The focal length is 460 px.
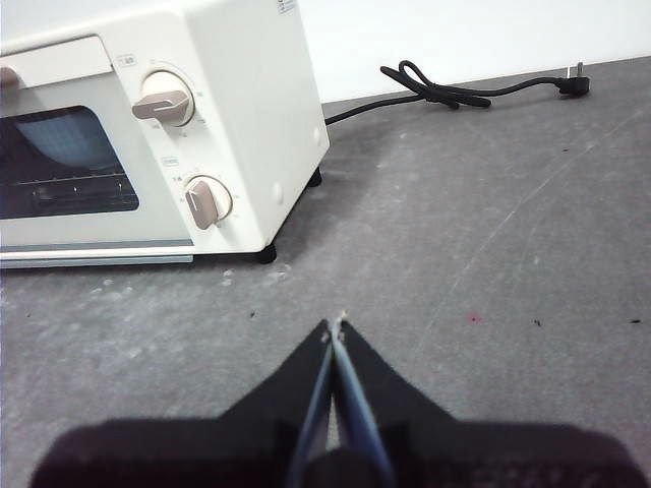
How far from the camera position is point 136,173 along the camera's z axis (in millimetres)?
347

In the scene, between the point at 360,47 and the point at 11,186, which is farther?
the point at 360,47

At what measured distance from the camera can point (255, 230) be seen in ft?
1.152

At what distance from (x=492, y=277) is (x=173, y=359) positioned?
22.9 centimetres

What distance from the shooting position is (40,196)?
393 mm

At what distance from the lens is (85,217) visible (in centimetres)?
38.8

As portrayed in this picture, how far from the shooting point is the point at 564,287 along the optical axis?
300 mm

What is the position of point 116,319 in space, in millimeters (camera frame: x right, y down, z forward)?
(-175, 62, 371)

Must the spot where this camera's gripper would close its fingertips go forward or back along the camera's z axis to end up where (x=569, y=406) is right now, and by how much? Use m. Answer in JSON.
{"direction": "forward", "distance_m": 0.097}

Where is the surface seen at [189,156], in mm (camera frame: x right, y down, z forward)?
(-101, -61, 323)

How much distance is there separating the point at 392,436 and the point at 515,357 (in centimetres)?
22.0

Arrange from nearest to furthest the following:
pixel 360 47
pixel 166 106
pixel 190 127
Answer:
pixel 166 106
pixel 190 127
pixel 360 47

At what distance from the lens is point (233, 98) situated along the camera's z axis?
0.319m

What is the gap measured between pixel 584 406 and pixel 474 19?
1.927ft

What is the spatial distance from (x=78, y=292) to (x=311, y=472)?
39.4 cm

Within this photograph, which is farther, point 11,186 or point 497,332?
point 11,186

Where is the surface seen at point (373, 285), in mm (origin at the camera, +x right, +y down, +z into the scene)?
(30, 32, 341)

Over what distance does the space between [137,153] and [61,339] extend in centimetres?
16.1

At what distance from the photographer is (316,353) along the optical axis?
10.5cm

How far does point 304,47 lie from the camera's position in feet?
1.459

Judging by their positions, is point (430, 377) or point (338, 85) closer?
point (430, 377)

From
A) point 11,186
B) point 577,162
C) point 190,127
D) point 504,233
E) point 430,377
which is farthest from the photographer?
point 577,162

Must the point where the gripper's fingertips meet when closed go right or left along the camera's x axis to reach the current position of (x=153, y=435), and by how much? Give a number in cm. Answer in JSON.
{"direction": "left", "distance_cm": 2.1}

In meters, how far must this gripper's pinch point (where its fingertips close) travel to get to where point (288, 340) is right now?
0.184

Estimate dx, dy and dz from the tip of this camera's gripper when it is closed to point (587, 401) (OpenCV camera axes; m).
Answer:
(0.127, 0.054, 0.097)

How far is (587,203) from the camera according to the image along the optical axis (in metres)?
0.372

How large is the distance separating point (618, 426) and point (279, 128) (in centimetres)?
30.9
